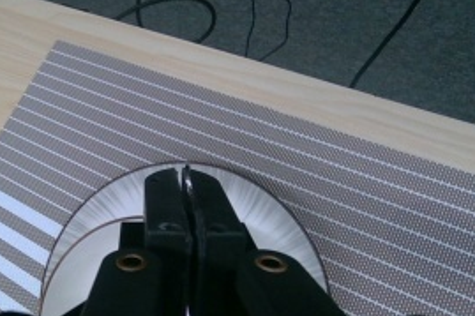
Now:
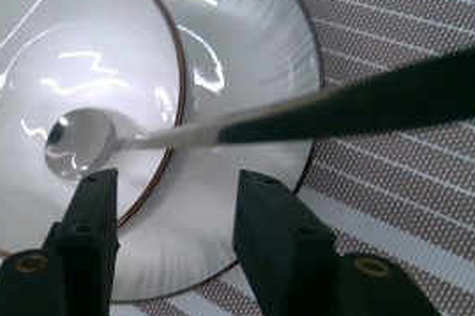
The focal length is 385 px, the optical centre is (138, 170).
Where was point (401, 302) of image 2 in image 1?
on the gripper
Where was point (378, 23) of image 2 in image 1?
[359, 242]
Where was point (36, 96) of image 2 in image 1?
hidden
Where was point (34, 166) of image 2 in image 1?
out of view
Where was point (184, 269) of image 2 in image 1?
out of view
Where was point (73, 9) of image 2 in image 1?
hidden
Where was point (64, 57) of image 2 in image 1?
hidden
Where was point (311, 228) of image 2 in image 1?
on the gripper
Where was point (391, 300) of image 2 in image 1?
on the gripper
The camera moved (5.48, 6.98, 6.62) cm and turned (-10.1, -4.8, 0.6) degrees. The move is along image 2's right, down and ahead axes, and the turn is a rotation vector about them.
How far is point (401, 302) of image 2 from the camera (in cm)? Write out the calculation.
Match in image 1: it moves with the camera, so can't triangulate
Depth by eye ≈ 5.7 cm
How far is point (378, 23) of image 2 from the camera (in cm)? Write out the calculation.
Match in image 1: (359, 242)
Lens distortion: small
With the camera's turn undone = (359, 242) rotated by (10.1, 4.8, -0.6) degrees = (400, 173)
Disparity in y = 173 - 23 = 150 px
Pixels from centre = 173 - 170 = 3 px
Depth = (focal length × move down - pixels from centre × move ahead) / disparity = (385 × 6.98 - 3 × 6.62) / 150 = (2687.3 - 19.86) / 150 = 2667.44 / 150 = 17.8 cm
